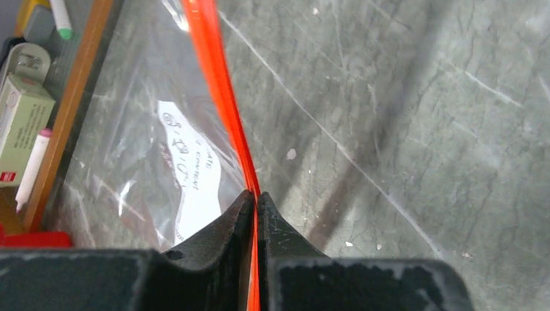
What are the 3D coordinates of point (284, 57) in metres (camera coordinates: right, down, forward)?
(0.007, -0.069, 0.226)

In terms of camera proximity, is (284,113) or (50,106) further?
(50,106)

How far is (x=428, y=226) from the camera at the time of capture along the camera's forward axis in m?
0.17

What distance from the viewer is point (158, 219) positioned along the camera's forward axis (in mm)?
278

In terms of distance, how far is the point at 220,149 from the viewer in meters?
0.25

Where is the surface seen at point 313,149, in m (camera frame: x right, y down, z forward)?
(0.025, -0.004, 0.210)

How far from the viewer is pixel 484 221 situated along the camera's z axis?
0.526ft

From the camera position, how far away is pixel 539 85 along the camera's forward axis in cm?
15.4

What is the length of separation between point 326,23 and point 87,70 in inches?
9.97

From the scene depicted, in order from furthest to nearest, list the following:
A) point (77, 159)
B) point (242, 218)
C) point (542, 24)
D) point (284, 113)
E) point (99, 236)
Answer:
point (77, 159) → point (99, 236) → point (284, 113) → point (542, 24) → point (242, 218)

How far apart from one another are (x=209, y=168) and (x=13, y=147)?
241mm

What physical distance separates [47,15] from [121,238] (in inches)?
10.47

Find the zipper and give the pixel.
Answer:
[221, 92]

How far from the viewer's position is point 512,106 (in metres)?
0.16

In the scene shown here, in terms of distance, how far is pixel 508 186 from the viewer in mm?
156

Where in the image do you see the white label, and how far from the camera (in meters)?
(195, 173), 0.260 meters

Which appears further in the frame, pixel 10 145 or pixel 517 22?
pixel 10 145

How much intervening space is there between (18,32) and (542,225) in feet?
1.80

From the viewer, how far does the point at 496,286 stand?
155 millimetres
